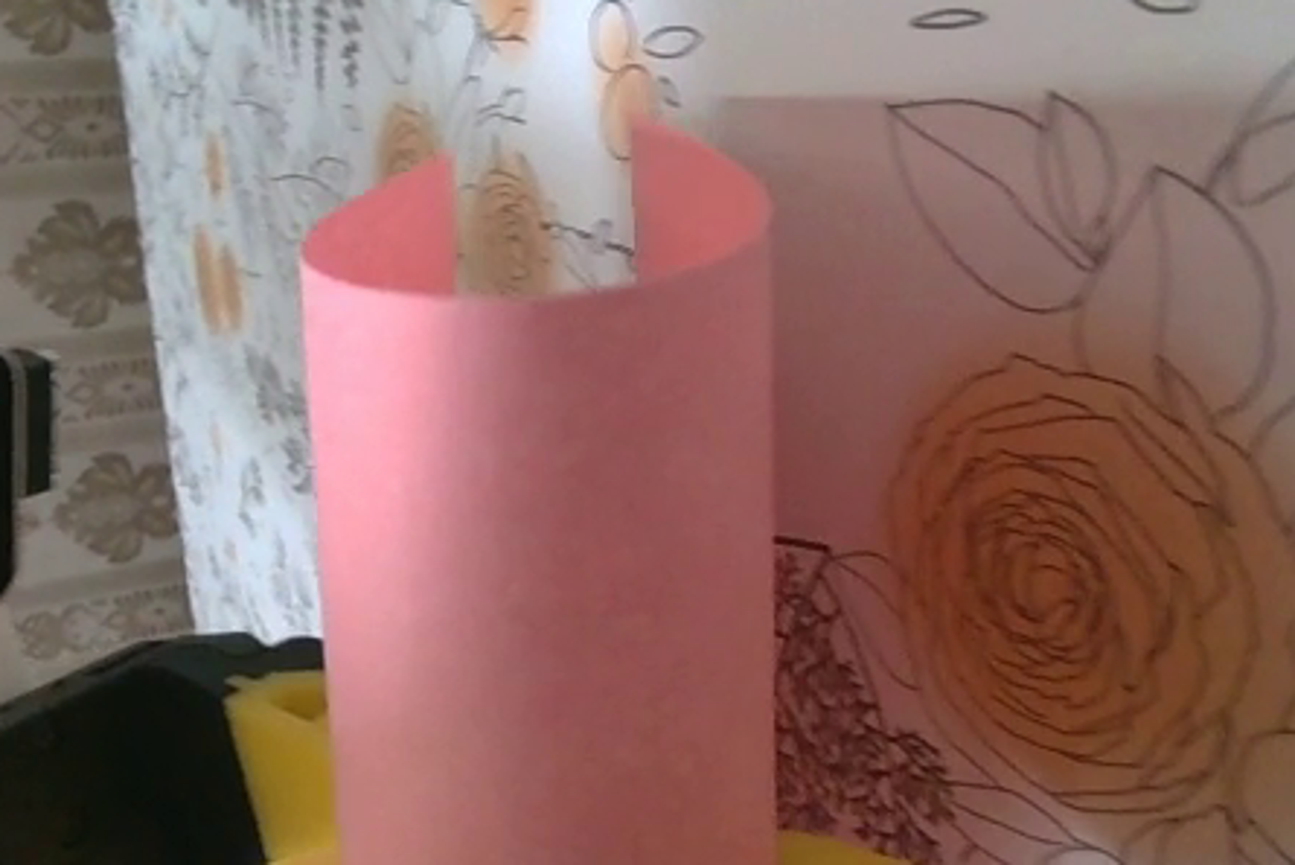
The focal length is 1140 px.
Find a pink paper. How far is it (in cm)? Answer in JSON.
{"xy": [545, 467], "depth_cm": 5.4}
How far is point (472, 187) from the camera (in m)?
0.188
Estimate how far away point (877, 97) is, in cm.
10.4
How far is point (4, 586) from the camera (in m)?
0.170
